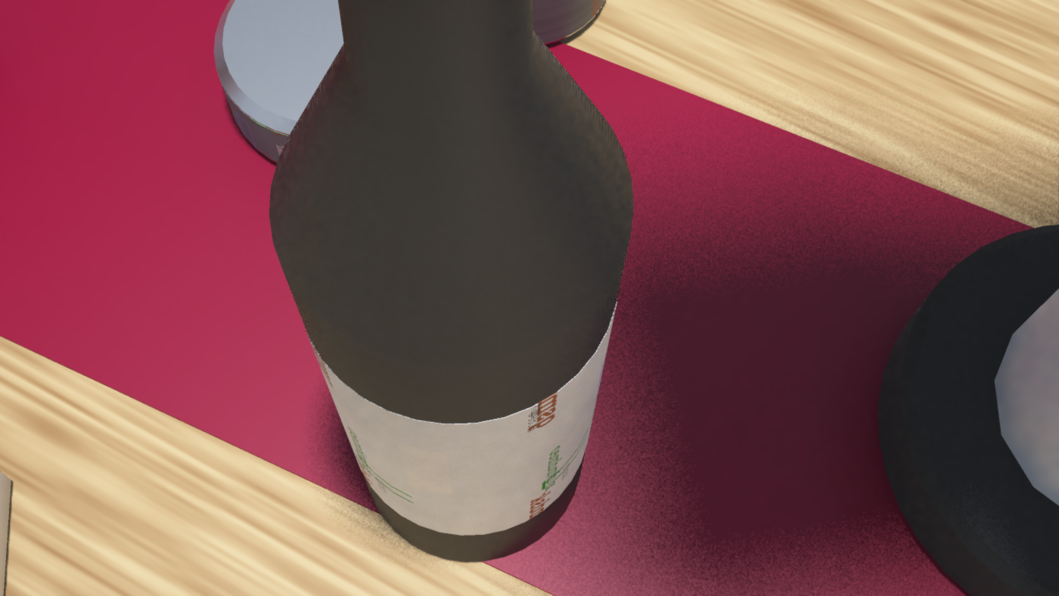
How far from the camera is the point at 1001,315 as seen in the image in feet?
1.351

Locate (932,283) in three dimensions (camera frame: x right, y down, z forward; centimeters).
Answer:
(15.0, -0.5, 45.5)

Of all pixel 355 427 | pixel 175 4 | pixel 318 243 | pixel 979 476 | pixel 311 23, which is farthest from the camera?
pixel 175 4

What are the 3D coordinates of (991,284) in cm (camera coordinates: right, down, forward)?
(15.7, -0.5, 41.6)

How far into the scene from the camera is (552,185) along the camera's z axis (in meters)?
0.221

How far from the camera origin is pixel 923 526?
40.4 cm

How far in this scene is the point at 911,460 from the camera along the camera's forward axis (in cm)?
39.6

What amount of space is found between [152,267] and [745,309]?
0.219 m

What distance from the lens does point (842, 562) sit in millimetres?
412

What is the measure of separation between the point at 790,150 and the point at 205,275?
228 millimetres

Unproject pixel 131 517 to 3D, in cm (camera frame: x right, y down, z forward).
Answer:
(-13.6, 7.5, 41.6)

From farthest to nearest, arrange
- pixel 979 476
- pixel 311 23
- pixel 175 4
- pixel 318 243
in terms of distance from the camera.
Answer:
pixel 175 4 → pixel 311 23 → pixel 979 476 → pixel 318 243

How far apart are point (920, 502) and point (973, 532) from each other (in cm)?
2.1

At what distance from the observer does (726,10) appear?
1.658 ft

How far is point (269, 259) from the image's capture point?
45.4 centimetres

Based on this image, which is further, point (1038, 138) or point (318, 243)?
point (1038, 138)

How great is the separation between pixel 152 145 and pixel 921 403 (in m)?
0.299

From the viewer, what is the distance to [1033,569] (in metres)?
0.377

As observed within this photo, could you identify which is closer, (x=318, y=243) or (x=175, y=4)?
(x=318, y=243)

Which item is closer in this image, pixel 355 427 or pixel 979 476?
pixel 355 427

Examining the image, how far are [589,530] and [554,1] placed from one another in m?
0.199

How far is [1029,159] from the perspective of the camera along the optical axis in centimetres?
47.9

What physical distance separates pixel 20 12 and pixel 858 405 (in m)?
0.364
